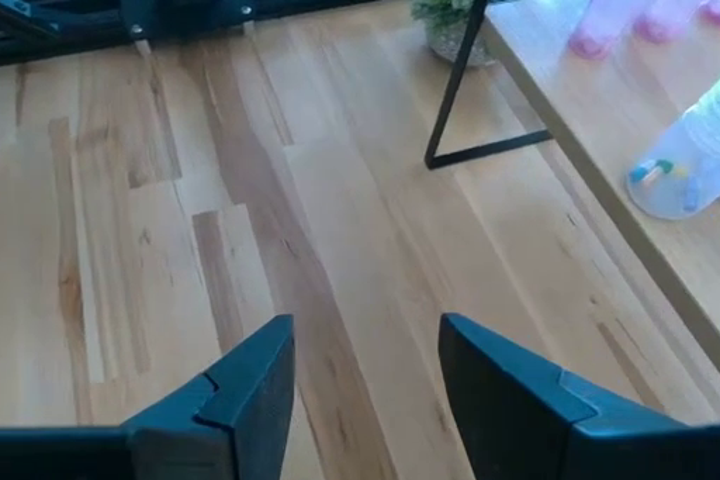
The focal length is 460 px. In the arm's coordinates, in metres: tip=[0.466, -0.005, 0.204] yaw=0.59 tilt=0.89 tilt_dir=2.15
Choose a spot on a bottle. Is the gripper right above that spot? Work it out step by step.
Bottle: pixel (710, 149)
Where the gripper would land: (343, 449)
Offset right in the image ≈ 0.132 m
Offset up in the image ≈ 0.082 m
Image right, in the arm's axes = (cos(yaw), sin(yaw)) = (cos(0.59), sin(0.59)) = (0.831, 0.556)
Image up, in the arm's axes = (-sin(yaw), cos(yaw)) = (-0.556, 0.831)
Move = offset right × image right + offset up × image up = 0.132 × (0.831, 0.556) + 0.082 × (-0.556, 0.831) = (0.064, 0.142) m
Goal = tip + move = (0.466, -0.005) + (0.064, 0.142) = (0.530, 0.137) m
Length of the move = √(0.064² + 0.142²) = 0.156 m
Lined up (within 0.02 m)? 0.156 ≥ 0.02, so no
